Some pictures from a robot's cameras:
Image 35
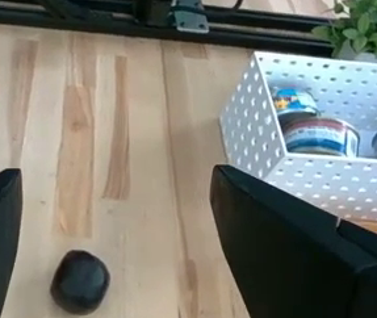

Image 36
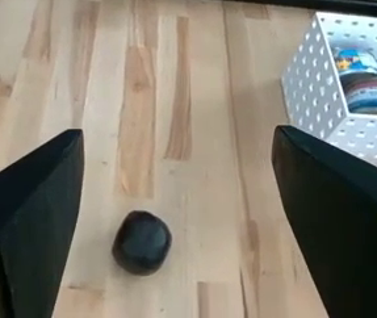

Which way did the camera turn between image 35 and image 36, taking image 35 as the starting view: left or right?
left
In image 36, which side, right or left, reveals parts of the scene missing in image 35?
left
